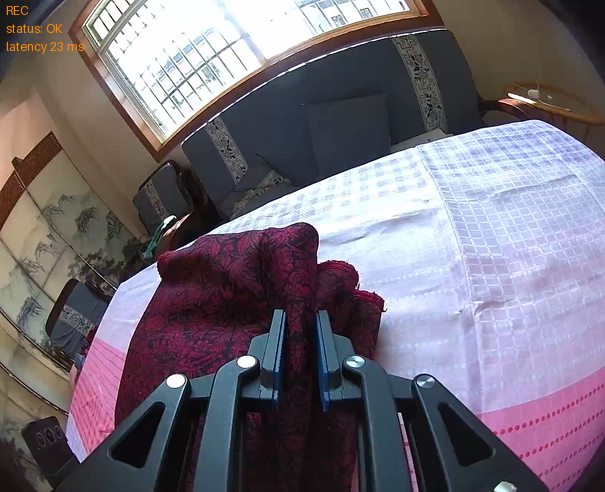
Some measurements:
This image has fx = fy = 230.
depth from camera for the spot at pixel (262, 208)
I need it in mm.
410
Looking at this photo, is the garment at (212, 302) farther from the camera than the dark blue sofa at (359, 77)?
No.
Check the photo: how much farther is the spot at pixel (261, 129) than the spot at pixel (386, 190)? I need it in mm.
723
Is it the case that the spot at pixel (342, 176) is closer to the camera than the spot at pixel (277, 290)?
No.
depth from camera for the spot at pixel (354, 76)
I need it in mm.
740
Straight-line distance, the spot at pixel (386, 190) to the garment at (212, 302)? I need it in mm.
240
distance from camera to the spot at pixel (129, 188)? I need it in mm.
1549
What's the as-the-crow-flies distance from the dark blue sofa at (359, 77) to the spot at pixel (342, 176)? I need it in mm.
755
